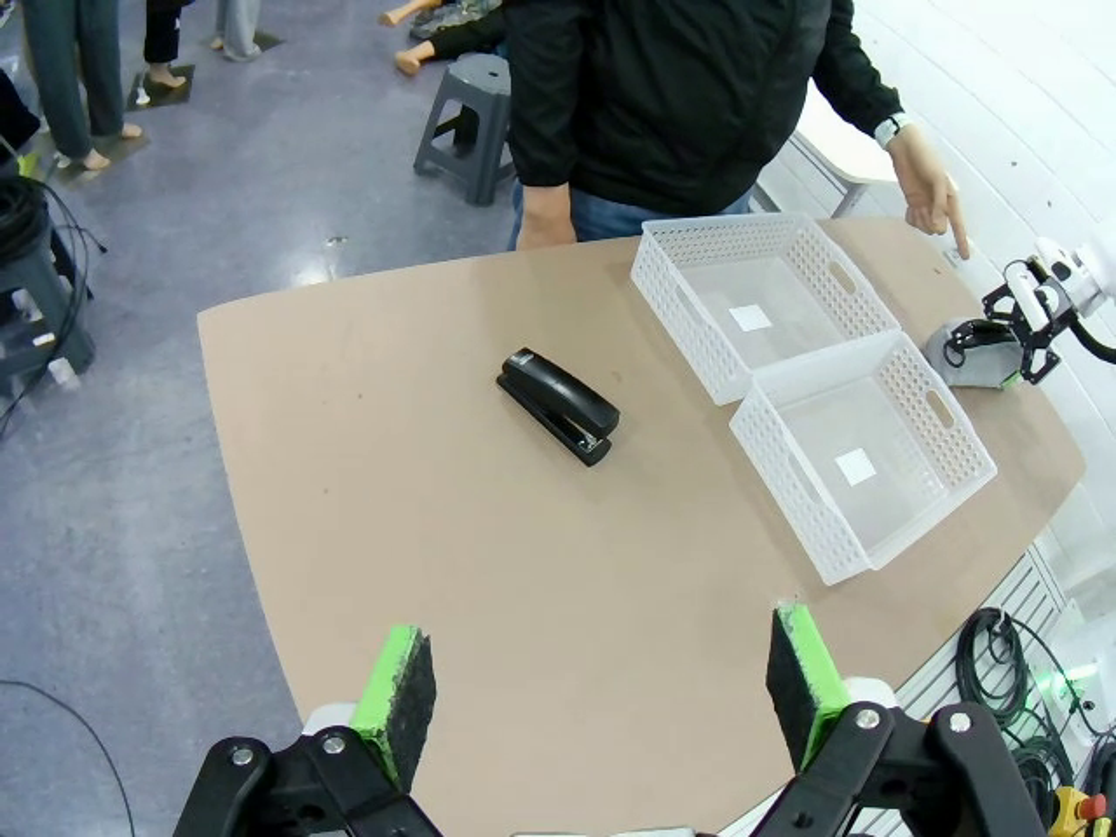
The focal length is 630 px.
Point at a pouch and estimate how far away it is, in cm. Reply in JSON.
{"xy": [977, 349], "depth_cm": 74.8}
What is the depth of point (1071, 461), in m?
0.837
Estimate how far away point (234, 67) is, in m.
2.185
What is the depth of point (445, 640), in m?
0.447
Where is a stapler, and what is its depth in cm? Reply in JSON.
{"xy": [555, 407], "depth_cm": 54.1}
